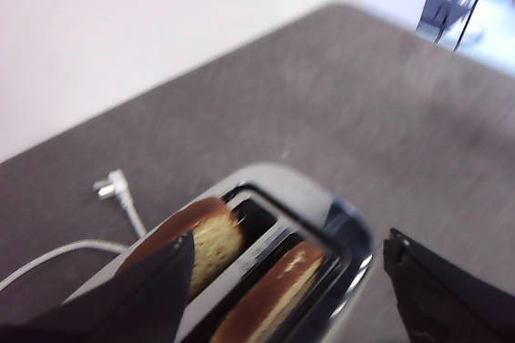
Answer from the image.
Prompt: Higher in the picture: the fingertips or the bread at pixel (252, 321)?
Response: The fingertips.

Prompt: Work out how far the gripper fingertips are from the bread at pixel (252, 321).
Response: Around 16.2 cm.

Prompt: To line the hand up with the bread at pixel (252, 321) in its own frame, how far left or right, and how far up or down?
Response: Left 2.5 cm and down 11.9 cm.

